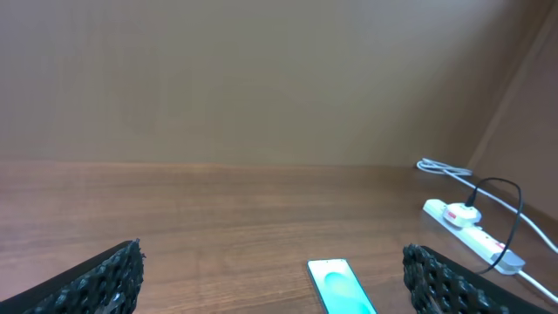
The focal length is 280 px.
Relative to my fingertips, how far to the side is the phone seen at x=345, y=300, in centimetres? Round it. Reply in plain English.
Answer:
Centering the tool tip on the phone seen at x=345, y=300 calls for a sideways translation of 9 cm to the right.
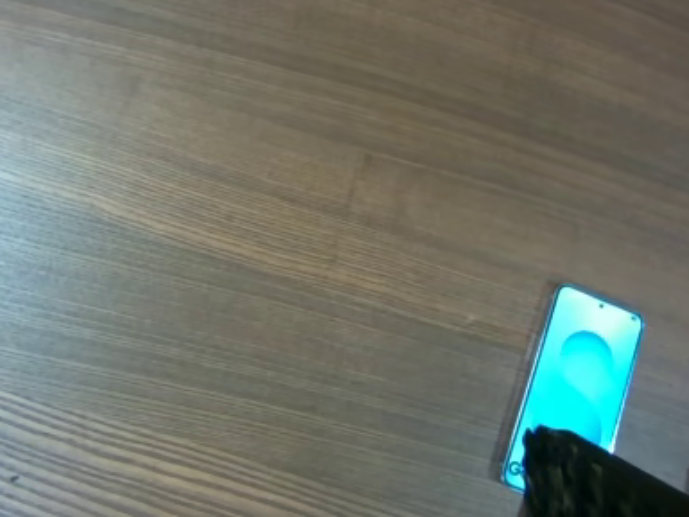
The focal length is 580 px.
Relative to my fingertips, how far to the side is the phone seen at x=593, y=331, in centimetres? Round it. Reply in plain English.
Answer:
Centering the tool tip on the phone seen at x=593, y=331 calls for a sideways translation of 23 cm to the right.
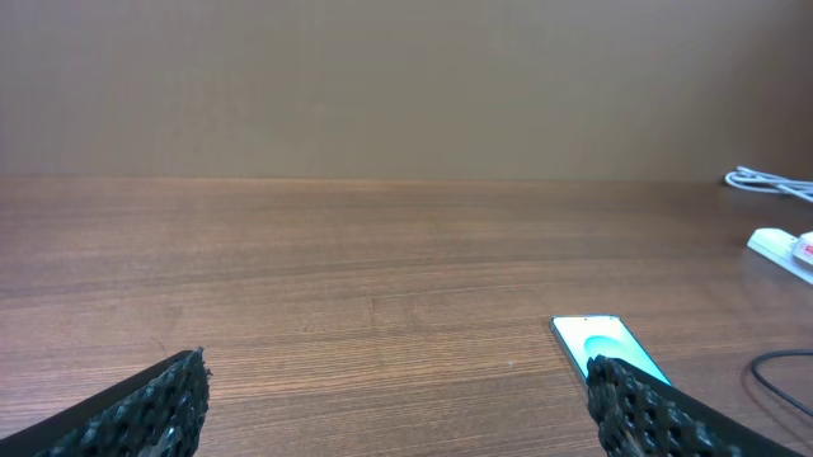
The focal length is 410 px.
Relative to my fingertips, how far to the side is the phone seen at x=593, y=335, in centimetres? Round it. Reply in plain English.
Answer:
Centering the tool tip on the phone seen at x=593, y=335 calls for a sideways translation of 17 cm to the right.
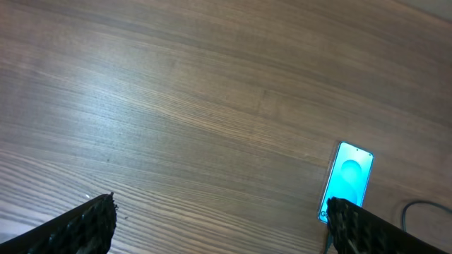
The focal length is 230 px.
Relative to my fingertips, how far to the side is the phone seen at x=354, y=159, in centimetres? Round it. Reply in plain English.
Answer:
Centering the tool tip on the phone seen at x=354, y=159 calls for a sideways translation of 23 cm to the right.
